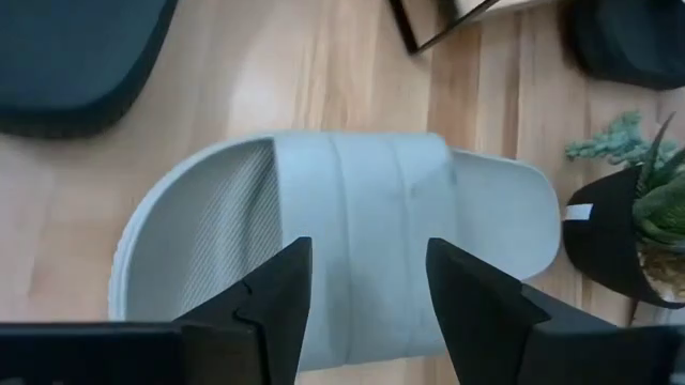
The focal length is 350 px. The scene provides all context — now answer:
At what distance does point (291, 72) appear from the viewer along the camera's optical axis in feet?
0.676

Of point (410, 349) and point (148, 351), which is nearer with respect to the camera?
point (148, 351)

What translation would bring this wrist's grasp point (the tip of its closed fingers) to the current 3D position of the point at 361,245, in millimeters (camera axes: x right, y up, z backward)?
(-4, 0, -25)

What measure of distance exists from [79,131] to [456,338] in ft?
0.514

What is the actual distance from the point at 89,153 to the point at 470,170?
201 millimetres

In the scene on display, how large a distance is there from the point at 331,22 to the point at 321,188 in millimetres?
136

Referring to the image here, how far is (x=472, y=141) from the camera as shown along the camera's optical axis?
0.825 ft

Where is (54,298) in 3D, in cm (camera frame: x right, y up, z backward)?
(-13.0, -4.6, -15.3)

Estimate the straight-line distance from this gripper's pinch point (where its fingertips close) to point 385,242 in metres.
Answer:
0.028

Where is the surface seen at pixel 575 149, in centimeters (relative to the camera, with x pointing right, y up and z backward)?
(19.9, 4.0, -29.6)

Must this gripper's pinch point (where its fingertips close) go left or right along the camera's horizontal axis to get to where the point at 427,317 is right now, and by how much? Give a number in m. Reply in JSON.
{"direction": "right", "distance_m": 0.023}

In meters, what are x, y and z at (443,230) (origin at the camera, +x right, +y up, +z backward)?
(0.041, -0.015, -0.144)

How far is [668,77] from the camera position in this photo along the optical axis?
0.356 metres

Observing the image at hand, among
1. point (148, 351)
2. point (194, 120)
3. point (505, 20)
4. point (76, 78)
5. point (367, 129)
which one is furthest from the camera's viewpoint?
point (505, 20)

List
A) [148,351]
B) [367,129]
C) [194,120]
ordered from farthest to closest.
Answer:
[367,129]
[194,120]
[148,351]

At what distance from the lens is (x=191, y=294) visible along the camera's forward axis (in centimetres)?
14.9

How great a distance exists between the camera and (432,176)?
0.478 ft

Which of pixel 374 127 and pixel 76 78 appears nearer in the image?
pixel 76 78

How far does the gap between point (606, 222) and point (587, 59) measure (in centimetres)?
15.8

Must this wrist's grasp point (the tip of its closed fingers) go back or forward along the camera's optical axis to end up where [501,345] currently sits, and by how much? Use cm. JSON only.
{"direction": "back", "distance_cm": 4.3}

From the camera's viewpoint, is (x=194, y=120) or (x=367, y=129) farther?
(x=367, y=129)

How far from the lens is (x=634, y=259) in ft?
0.743

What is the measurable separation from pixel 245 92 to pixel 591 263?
0.277m

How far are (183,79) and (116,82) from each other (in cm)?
4.9

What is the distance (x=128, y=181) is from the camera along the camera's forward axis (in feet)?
0.549

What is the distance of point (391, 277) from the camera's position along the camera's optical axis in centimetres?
13.6

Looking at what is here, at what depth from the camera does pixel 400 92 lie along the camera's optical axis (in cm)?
23.8
